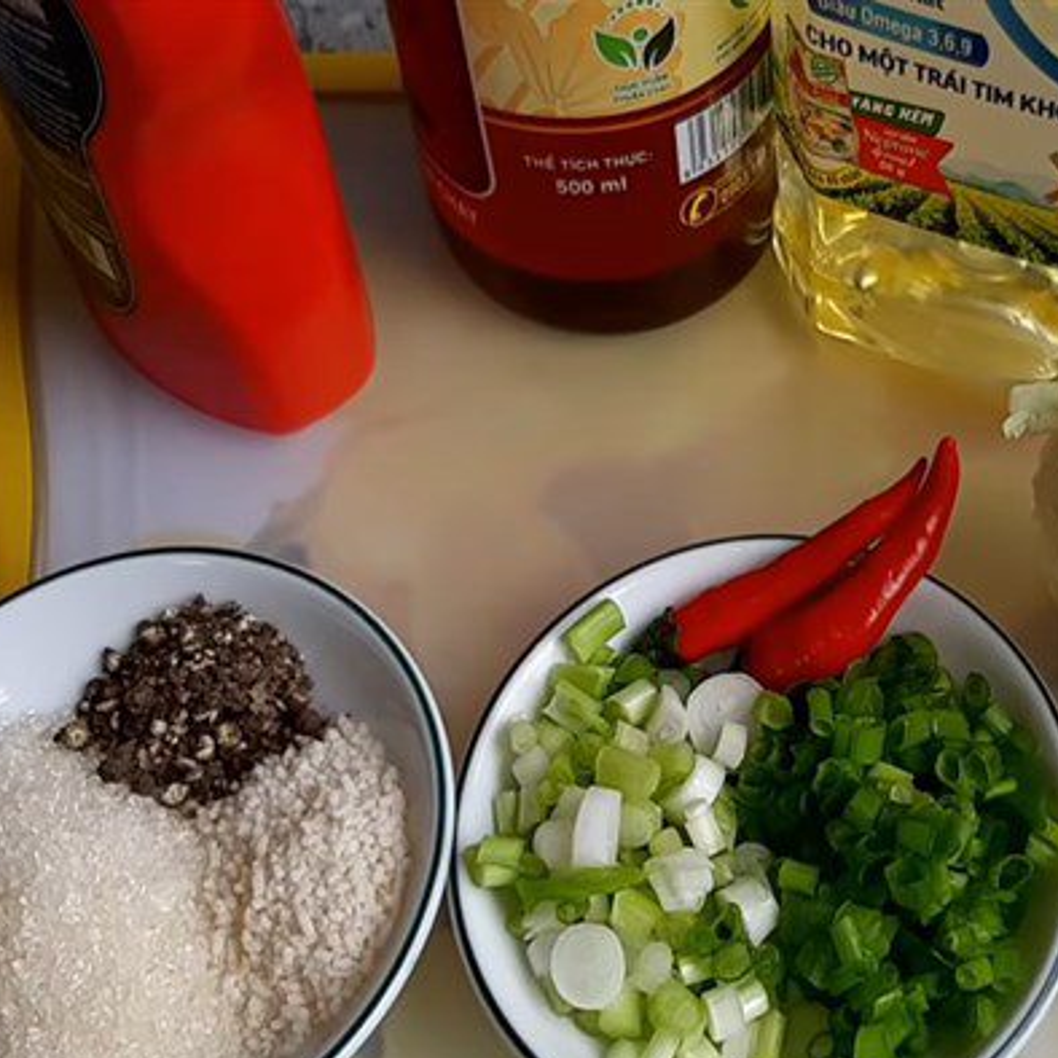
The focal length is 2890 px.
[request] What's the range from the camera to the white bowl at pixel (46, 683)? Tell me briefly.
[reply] Around 485 millimetres.
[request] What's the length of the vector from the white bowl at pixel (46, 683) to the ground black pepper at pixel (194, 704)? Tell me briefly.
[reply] Close to 27 millimetres.
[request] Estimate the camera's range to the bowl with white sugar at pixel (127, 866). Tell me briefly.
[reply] Looks like 463 millimetres.
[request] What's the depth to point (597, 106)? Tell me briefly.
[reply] The camera is 489 millimetres from point (597, 106).
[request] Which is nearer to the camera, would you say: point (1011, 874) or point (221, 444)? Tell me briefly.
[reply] Looks like point (1011, 874).
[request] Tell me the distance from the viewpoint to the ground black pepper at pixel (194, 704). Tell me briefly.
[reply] 480 millimetres.
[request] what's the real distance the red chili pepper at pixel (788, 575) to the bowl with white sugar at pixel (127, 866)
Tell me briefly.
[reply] I'd say 118 millimetres.
